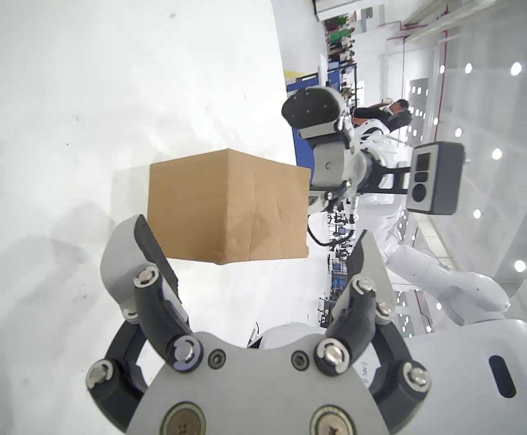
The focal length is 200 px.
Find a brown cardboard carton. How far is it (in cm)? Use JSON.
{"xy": [225, 206], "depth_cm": 13.7}
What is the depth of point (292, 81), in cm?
319.0
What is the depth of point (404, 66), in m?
5.54
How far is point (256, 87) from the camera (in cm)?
37.4
